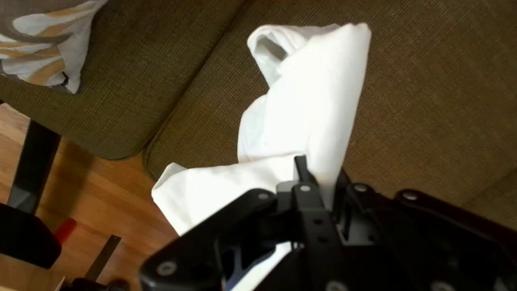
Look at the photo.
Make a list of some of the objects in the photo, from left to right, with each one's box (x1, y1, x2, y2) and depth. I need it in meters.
brown sofa: [0, 0, 517, 229]; 0.446 m
patterned throw pillow: [0, 0, 107, 93]; 0.320 m
red plastic object: [54, 218, 77, 245]; 1.086 m
black metal strip: [84, 235, 121, 281]; 1.132 m

